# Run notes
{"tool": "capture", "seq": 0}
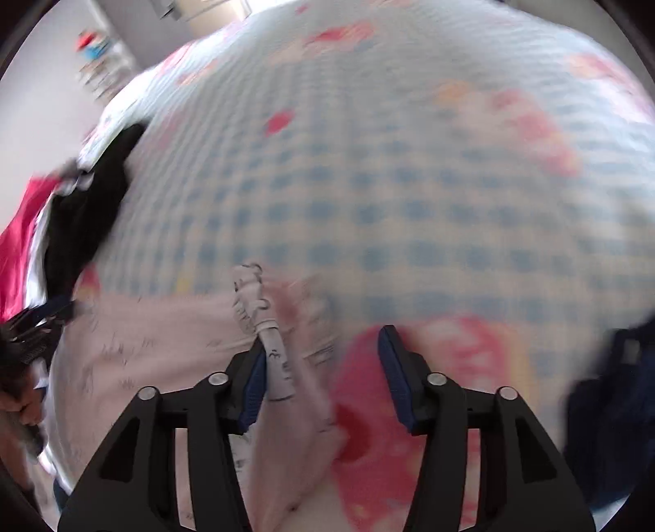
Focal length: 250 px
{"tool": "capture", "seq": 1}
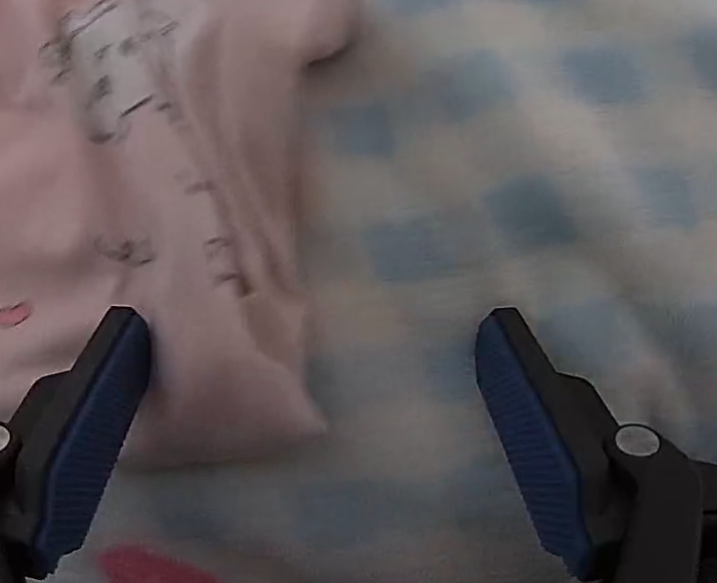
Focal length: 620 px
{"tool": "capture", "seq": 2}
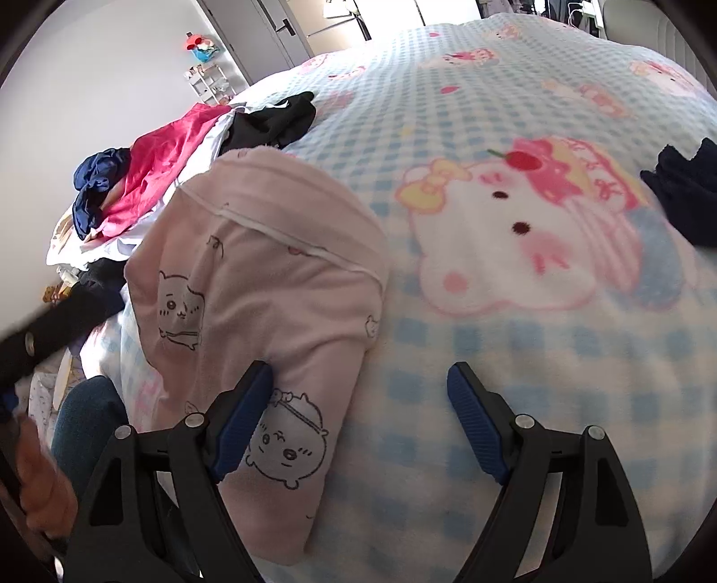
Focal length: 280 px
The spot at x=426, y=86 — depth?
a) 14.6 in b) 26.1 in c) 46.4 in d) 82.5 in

a

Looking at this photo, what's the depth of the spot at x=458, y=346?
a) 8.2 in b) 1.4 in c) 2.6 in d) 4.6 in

d

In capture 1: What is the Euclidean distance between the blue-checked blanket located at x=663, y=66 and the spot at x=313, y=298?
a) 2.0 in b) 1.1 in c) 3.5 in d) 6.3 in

c

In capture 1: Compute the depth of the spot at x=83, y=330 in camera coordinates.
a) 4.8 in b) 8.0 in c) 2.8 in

a

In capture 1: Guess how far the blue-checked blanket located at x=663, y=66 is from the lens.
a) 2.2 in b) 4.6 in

b

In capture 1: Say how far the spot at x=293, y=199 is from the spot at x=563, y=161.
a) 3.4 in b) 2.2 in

b

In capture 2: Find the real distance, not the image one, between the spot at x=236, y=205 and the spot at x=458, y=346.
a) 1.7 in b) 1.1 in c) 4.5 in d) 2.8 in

c

